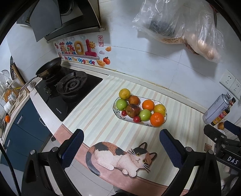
- which one is more distant the gas hob at (x=71, y=89) or the dark red apple at (x=132, y=110)
= gas hob
- What width must the gripper clear to close on the dark red apple at (x=132, y=110)? (in centimetres)
= 6.5
- Find the distance between the oval patterned plate at (x=151, y=125) and the camera. (in centimetres)
= 39.9
